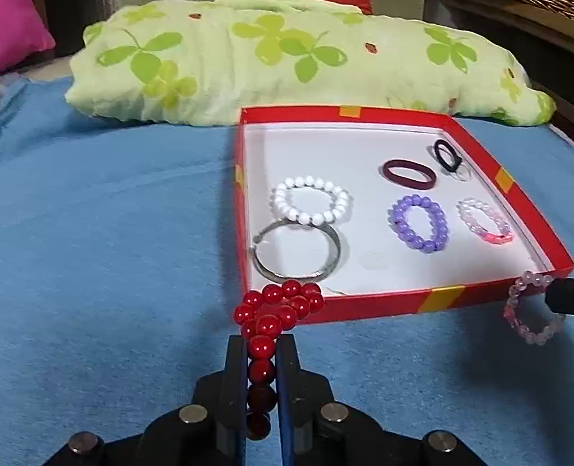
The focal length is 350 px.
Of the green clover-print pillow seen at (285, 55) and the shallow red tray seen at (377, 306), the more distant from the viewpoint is the green clover-print pillow.
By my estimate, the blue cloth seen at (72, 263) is 24.3 centimeters from the camera.
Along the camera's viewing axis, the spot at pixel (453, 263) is 25.2 centimeters out.
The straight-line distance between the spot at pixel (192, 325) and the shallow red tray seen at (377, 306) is 11.5 centimeters.
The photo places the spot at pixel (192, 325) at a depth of 21.0 centimeters.
